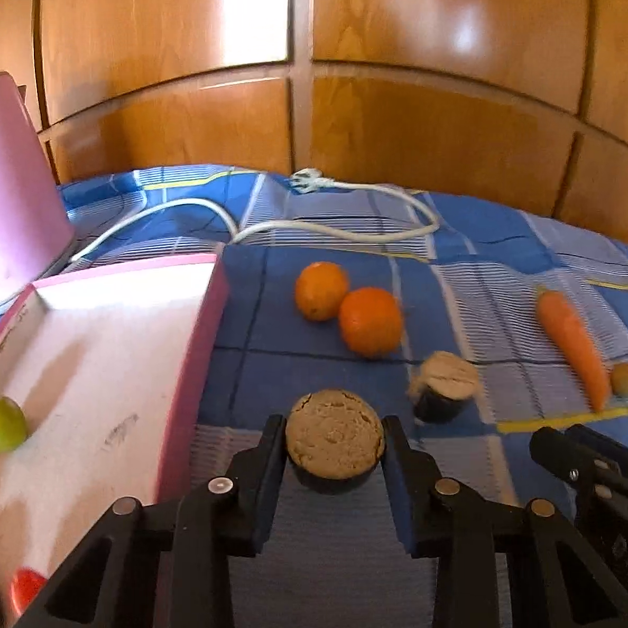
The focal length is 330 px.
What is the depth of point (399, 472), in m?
0.087
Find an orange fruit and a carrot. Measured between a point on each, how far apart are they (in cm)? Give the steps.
Orange fruit: pixel (368, 316), depth ≈ 16.8 cm
Carrot: pixel (559, 316), depth ≈ 19.0 cm
Offset across the image ≈ 14.4 cm
Depth offset = 19.0 - 16.8 = 2.2 cm
Straight-line distance = sqrt(offset across the image^2 + depth offset^2) = sqrt(14.4^2 + 2.2^2) = 14.6 cm
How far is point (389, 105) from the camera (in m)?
0.304
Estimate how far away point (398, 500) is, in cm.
8.2
